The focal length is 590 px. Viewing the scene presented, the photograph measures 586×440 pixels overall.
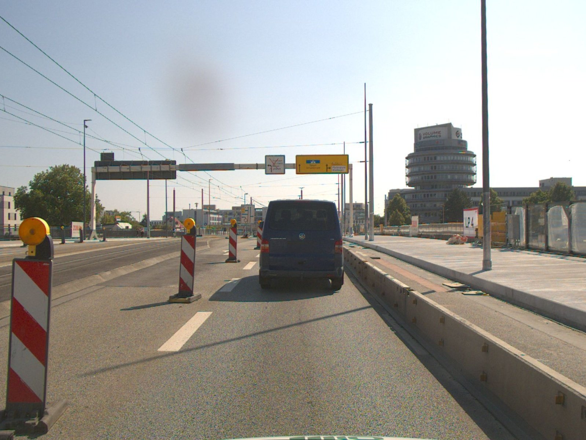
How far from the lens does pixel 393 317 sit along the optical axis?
30.8 ft

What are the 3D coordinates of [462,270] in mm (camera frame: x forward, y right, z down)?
(16230, 4659, 1325)

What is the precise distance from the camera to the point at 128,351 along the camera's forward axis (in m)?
6.89

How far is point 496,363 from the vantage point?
16.5 ft

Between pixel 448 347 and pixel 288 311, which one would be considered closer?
pixel 448 347

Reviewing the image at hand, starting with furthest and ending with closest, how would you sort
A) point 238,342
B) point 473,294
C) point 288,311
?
point 473,294, point 288,311, point 238,342

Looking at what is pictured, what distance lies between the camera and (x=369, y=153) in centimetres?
4379

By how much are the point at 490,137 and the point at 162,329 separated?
1152 centimetres

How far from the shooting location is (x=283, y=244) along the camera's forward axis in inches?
486

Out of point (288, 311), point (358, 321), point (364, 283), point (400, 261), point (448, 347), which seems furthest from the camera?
point (400, 261)

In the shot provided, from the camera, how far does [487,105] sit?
53.7ft

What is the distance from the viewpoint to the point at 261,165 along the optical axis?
65.2m

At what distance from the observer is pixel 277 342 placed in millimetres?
7406

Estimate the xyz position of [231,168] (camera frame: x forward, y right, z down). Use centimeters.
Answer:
(6523, -680, -542)

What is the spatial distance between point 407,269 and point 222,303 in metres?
10.1

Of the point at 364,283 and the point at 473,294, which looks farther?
the point at 364,283

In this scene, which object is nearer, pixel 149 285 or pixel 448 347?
pixel 448 347

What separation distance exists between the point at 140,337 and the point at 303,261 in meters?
5.07

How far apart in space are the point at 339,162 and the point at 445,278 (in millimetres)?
48663

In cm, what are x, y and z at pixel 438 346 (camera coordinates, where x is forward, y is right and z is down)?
(715, 176, 146)

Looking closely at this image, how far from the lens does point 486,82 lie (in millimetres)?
16324

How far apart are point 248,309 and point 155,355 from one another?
357cm

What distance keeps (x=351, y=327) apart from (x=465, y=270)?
8.74 meters
